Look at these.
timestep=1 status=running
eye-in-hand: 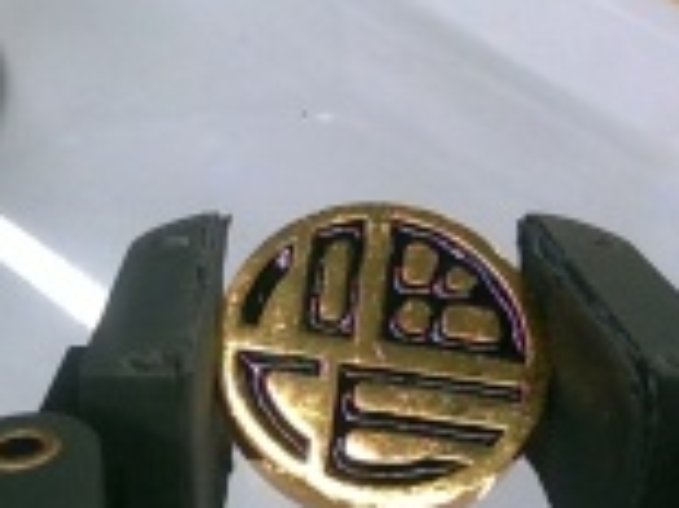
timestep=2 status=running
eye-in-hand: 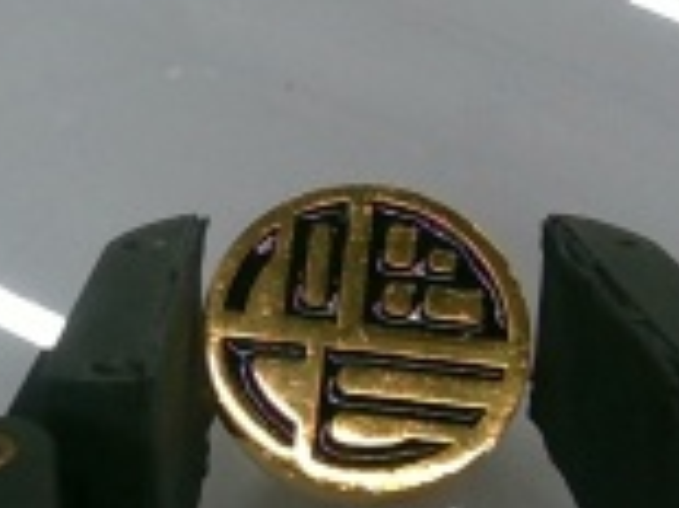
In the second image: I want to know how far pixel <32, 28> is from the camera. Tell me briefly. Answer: Pixel <32, 28> lies at roughly 6 inches from the camera.
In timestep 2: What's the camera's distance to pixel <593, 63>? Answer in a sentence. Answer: From the look of it, pixel <593, 63> is 6 inches from the camera.
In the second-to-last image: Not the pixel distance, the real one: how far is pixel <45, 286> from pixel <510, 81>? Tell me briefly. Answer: The Euclidean distance from pixel <45, 286> to pixel <510, 81> measures 5 inches.
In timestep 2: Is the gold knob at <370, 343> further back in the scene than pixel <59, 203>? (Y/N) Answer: N
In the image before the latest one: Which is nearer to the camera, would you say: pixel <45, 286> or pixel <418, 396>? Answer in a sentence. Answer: In the comparison between pixel <45, 286> and pixel <418, 396>, the closer to the camera is pixel <418, 396>.
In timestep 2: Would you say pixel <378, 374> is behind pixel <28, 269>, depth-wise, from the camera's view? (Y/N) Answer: N
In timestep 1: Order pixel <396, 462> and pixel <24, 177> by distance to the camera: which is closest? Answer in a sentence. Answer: Between pixel <24, 177> and pixel <396, 462>, the nearer to the camera turns out to be pixel <396, 462>.
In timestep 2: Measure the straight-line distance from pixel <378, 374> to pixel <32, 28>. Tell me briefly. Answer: The 3D distance between pixel <378, 374> and pixel <32, 28> comes to 4 inches.
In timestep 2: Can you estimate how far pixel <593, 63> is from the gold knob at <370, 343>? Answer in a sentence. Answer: A straight line from the gold knob at <370, 343> to pixel <593, 63> would be 3 inches long.
